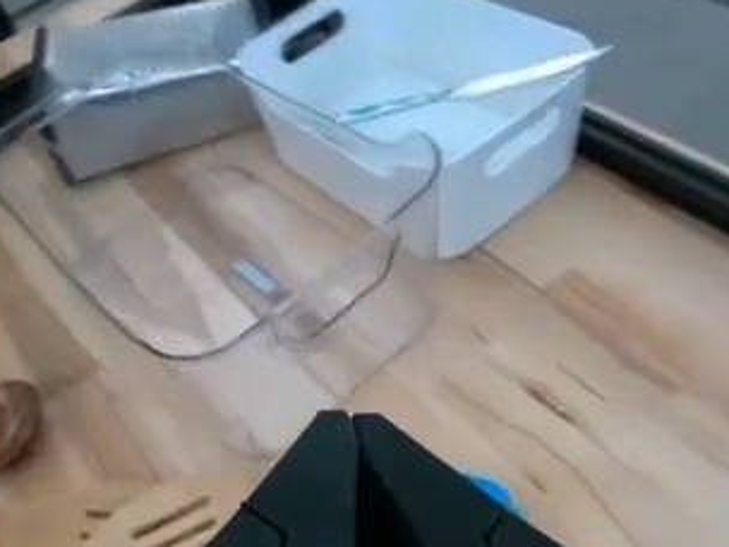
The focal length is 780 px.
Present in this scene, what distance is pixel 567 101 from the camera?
1.490 feet

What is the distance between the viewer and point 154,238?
53.6 centimetres

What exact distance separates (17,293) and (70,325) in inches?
2.44

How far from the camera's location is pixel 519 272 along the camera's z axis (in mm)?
462

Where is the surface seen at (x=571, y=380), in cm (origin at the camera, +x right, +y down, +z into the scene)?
(10.4, 5.5, 40.8)

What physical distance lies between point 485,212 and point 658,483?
0.176 metres

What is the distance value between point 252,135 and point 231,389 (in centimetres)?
23.5

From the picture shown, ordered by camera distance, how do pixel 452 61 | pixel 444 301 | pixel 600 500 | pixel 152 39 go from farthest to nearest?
1. pixel 152 39
2. pixel 452 61
3. pixel 444 301
4. pixel 600 500

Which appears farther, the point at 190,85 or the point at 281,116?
the point at 190,85

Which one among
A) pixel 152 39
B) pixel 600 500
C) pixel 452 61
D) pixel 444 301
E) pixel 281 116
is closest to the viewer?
pixel 600 500

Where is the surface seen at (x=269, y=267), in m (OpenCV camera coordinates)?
(-0.062, -0.003, 0.498)

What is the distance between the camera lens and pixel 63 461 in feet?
1.381

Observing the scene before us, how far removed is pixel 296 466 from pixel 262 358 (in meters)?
0.370

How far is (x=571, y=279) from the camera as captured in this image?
45.2cm

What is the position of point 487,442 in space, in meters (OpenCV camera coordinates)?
(0.060, 0.084, 0.390)

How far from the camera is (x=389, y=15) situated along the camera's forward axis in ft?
1.856

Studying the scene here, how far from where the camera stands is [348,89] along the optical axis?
0.578 meters

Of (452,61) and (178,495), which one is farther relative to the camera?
(452,61)

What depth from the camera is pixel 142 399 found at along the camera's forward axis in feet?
1.453

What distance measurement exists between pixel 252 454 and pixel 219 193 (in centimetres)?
22.1

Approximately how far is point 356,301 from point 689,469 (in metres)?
0.196

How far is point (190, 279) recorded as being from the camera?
1.652ft

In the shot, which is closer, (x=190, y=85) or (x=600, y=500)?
(x=600, y=500)
